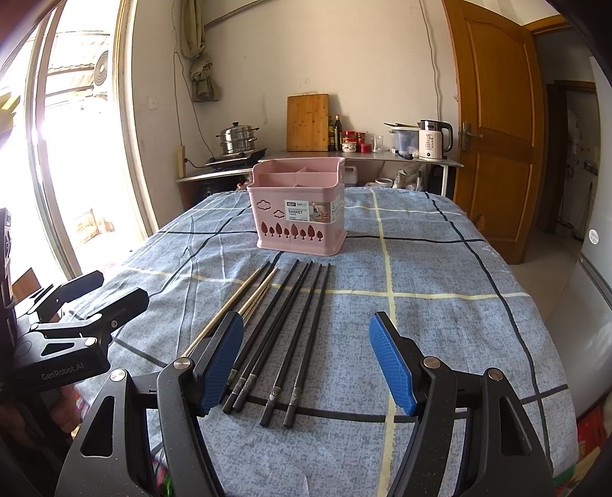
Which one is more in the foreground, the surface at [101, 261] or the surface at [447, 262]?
The surface at [447, 262].
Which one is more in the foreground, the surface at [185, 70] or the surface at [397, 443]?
The surface at [397, 443].
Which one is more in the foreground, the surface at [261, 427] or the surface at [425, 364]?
The surface at [425, 364].
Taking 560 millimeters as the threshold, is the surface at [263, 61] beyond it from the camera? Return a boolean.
True
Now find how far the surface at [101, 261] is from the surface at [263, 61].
2566 millimeters.
